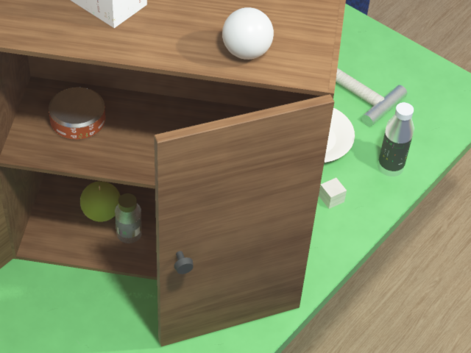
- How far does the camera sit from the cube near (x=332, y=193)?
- ~1.84m.
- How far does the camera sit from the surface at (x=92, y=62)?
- ~1.38m.
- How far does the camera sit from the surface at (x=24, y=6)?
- ~1.44m.
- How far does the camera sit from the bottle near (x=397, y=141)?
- ~1.84m.
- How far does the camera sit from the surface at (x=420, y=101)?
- ~2.04m.
